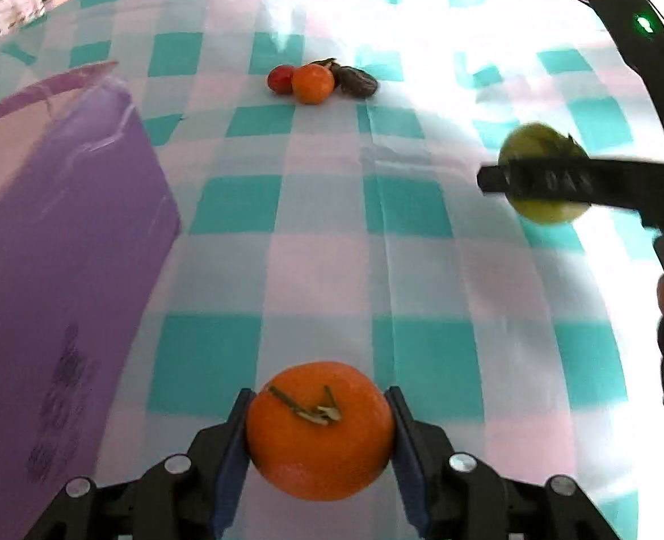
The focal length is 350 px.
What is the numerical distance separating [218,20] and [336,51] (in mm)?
136

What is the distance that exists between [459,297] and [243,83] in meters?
0.303

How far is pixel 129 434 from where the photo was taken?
139 mm

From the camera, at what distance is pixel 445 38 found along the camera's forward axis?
32.8 centimetres

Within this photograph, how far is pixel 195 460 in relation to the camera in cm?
7.0

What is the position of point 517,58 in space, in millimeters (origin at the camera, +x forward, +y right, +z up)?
(310, 213, 251)

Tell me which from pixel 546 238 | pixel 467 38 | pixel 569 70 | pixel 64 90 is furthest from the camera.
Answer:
pixel 467 38

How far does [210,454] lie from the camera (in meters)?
0.072

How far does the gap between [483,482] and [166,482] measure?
0.226 ft

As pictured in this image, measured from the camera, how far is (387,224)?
0.218 metres

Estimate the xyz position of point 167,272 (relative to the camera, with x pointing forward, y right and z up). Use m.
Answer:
(0.195, -0.098, 0.000)

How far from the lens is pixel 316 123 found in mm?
286

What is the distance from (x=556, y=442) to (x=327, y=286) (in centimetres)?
15.2

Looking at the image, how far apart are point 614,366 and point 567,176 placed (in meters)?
0.140

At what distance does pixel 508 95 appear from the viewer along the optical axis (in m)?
0.304

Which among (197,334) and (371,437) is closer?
(371,437)

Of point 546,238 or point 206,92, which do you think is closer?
point 546,238

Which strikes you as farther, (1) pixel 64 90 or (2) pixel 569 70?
(2) pixel 569 70

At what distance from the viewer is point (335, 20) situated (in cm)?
31.7

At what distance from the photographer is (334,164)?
0.825 ft

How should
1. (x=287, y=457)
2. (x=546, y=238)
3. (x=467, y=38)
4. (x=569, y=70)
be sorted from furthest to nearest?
(x=467, y=38) → (x=569, y=70) → (x=546, y=238) → (x=287, y=457)

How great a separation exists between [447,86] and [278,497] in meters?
0.403

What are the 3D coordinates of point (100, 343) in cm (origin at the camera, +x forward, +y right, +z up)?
(13.8, -11.1, -3.2)
